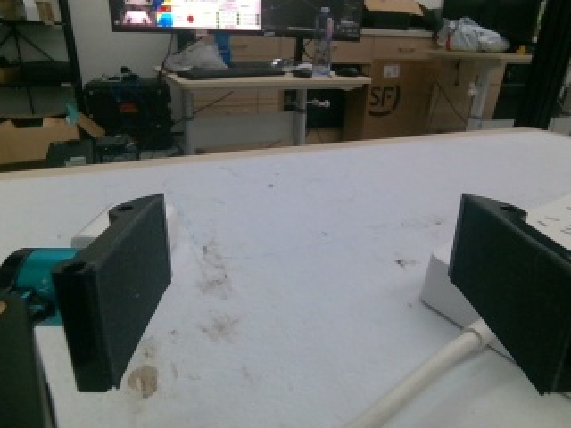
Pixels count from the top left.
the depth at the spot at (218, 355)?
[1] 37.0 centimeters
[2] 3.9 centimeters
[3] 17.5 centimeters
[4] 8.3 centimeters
[3] 17.5 centimeters
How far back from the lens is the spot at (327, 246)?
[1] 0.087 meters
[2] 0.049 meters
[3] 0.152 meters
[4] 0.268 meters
[4] 0.268 meters
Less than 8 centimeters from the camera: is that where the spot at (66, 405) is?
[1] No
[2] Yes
[1] No
